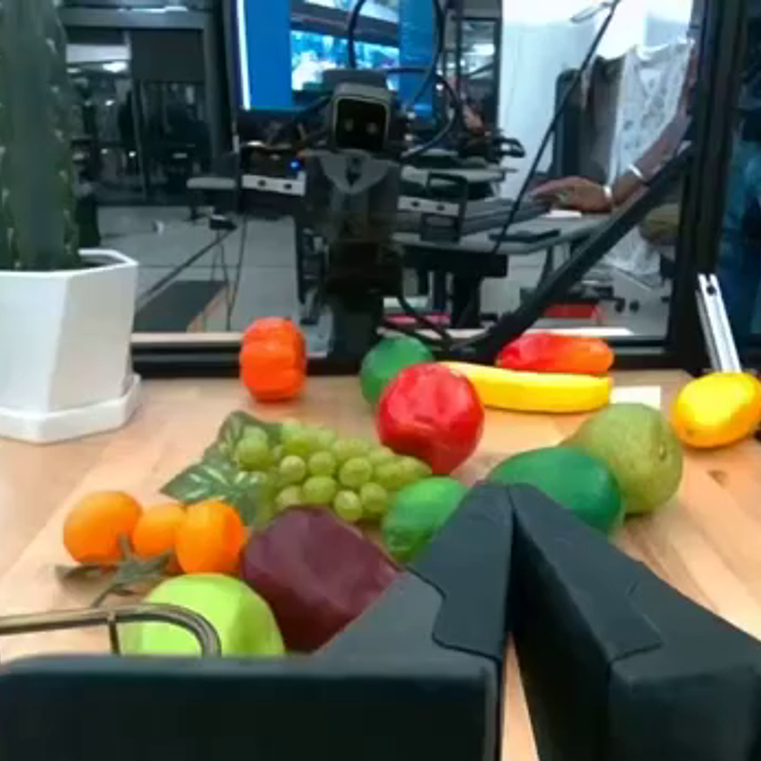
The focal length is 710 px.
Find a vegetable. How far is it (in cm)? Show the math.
Position in the image: (428, 404)
Edges: (387, 390), (478, 440)
Apparent size = √((478 - 387)² + (440 - 390)²) = 104 px
Physical size ≈ 7.5 cm
Depth = focal length × physical size / apparent size = 710 × 7.5 / 104 = 51.2 cm
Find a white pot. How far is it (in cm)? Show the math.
Position in the image: (49, 316)
Edges: (46, 272), (53, 438)
Apparent size = √((53 - 46)² + (438 - 272)²) = 166 px
Physical size ≈ 13.6 cm
Depth = focal length × physical size / apparent size = 710 × 13.6 / 166 = 58.2 cm
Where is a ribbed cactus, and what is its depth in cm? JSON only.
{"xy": [16, 33], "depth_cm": 49.7}
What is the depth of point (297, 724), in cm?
3.5
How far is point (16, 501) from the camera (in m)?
0.48
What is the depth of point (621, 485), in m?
0.45
